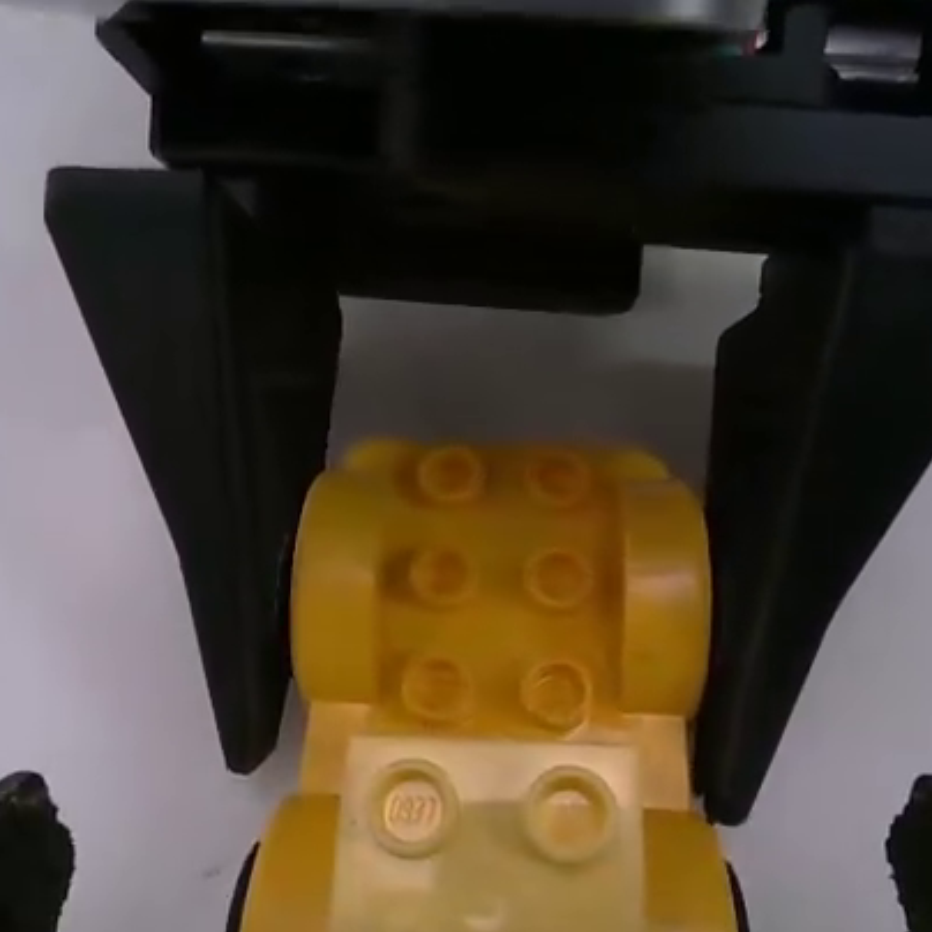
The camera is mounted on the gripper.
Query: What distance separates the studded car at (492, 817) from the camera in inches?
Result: ~3.8 in
